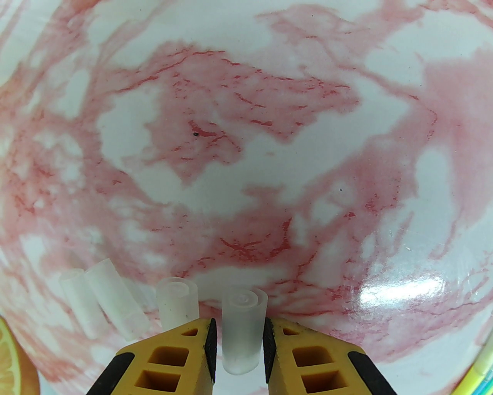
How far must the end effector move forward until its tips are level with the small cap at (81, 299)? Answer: 1.3 cm
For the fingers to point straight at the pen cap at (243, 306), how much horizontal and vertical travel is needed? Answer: right by 0.7 cm; up by 1.6 cm
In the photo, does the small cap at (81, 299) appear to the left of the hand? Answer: yes
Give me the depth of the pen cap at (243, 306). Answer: 7.9 cm
